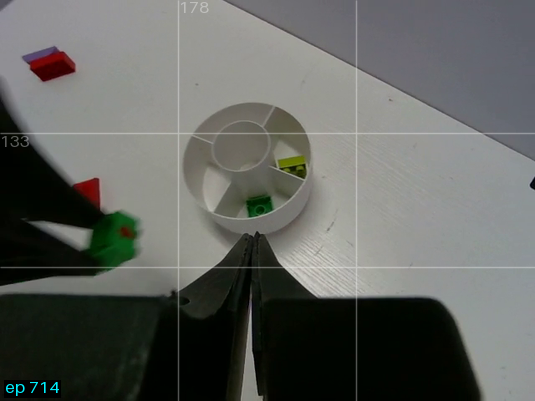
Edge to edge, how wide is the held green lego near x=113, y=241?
3.8 centimeters
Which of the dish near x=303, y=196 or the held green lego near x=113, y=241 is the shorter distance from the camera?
the held green lego
